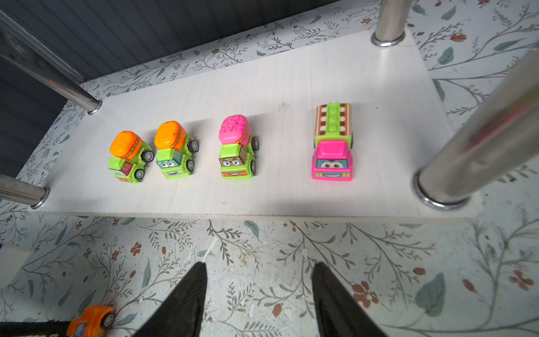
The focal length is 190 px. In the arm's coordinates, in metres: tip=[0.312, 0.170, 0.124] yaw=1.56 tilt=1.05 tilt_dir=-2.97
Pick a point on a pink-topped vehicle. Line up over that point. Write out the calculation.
Pink-topped vehicle: at (332, 158)
Going straight down, the gripper lands at: (293, 280)
Error right in the picture ≈ 0.048 m
Error up in the picture ≈ 0.065 m
Picture right, in the arm's axes = (cos(yaw), sin(yaw)) = (cos(1.56), sin(1.56)) = (0.011, 1.000)
Picture up, in the arm's axes = (-sin(yaw), cos(yaw)) = (-1.000, 0.011)
Move = error right × picture right + error up × picture up = 0.048 × (0.011, 1.000) + 0.065 × (-1.000, 0.011) = (-0.064, 0.049) m
Goal = tip + move = (0.312, 0.170) + (-0.064, 0.049) = (0.248, 0.219) m
Distance to move = √((-0.064)² + 0.049²) = 0.081 m
Already lined up (within 0.02 m)? 0.081 ≥ 0.02, so no
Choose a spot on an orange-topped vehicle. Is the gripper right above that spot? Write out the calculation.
Orange-topped vehicle: at (132, 152)
Going straight down, the gripper lands at: (293, 280)
Error right in the picture ≈ -0.152 m
Error up in the picture ≈ 0.115 m
Picture right, in the arm's axes = (cos(yaw), sin(yaw)) = (cos(1.56), sin(1.56)) = (0.011, 1.000)
Picture up, in the arm's axes = (-sin(yaw), cos(yaw)) = (-1.000, 0.011)
Move = error right × picture right + error up × picture up = -0.152 × (0.011, 1.000) + 0.115 × (-1.000, 0.011) = (-0.117, -0.151) m
Goal = tip + move = (0.312, 0.170) + (-0.117, -0.151) = (0.195, 0.019) m
Distance to move = √((-0.117)² + (-0.151)²) = 0.191 m
Lined up (within 0.02 m)? 0.191 ≥ 0.02, so no
